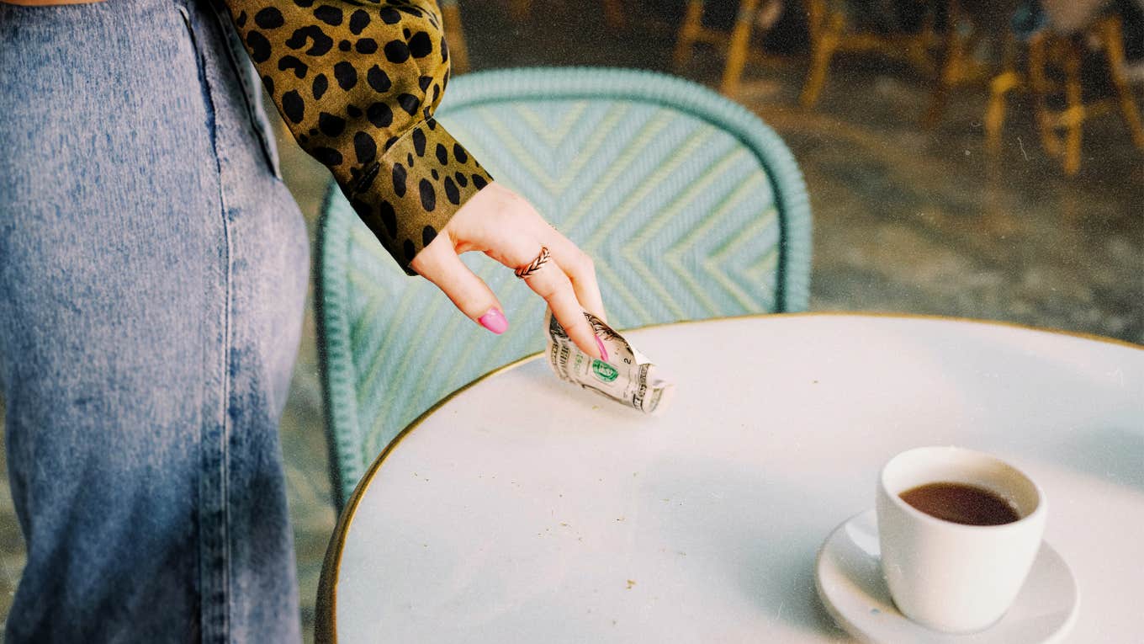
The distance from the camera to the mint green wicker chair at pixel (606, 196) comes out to 1.36 meters.
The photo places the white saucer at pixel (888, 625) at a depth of 0.77 meters.
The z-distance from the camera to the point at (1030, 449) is 0.93 meters.
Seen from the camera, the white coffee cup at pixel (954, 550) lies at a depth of 0.74 meters.
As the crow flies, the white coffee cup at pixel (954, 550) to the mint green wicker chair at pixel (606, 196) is 0.68 meters.
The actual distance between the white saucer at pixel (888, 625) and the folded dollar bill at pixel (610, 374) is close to 0.26 meters.
